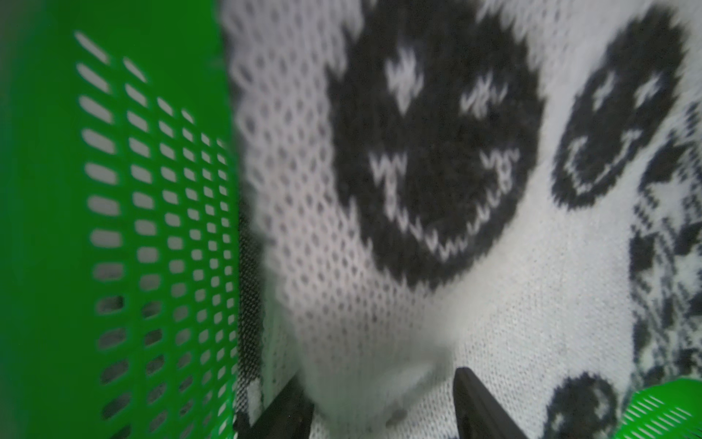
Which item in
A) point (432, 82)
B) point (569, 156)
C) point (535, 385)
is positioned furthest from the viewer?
point (535, 385)

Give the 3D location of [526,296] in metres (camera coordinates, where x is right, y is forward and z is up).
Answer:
(0.072, 0.106, -0.029)

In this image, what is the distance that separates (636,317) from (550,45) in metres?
0.142

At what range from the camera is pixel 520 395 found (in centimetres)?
11.2

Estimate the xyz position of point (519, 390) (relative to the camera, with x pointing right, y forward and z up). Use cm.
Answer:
(7.3, 11.1, -7.1)

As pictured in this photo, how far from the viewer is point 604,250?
0.370 feet

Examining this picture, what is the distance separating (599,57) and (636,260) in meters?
0.099

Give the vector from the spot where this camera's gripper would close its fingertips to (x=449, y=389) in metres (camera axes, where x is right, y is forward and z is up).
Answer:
(0.039, 0.009, -0.015)

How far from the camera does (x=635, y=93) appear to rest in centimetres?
9.0

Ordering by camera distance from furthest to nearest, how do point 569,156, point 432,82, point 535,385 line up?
point 535,385
point 569,156
point 432,82

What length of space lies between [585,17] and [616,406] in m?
0.180

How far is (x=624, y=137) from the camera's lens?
0.097 m

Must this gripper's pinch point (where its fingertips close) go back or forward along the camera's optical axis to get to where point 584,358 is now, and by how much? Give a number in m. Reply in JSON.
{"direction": "forward", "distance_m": 0.025}

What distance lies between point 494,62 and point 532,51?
12 millimetres

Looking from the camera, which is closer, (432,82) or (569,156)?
(432,82)

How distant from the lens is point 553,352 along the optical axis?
11.4 centimetres

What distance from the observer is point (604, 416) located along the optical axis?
131mm

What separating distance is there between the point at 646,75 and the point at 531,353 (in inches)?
4.34

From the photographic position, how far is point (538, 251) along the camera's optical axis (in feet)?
0.332

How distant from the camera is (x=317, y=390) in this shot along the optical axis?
8.3 cm

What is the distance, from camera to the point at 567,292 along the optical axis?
0.111 meters

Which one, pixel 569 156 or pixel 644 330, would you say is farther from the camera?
pixel 644 330

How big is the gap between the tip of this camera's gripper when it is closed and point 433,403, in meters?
0.038

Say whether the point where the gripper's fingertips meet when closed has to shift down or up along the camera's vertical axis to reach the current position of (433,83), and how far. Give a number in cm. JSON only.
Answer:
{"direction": "up", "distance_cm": 8.2}

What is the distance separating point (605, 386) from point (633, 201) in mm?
91

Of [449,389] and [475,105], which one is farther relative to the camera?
[449,389]

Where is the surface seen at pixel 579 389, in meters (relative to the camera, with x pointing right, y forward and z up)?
(0.110, 0.122, -0.078)
